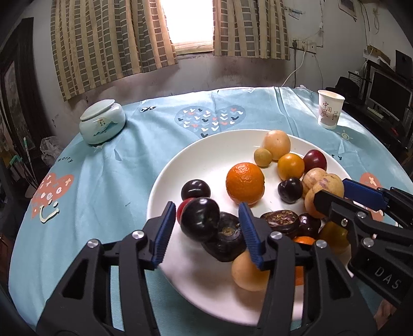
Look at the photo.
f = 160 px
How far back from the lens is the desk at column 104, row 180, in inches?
9.1 in

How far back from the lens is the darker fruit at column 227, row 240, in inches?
4.7 in

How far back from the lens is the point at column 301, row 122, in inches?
12.3 in

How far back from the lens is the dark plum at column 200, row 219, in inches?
4.5 in

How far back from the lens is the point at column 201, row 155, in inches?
8.8 in

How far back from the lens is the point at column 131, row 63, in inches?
24.8 in

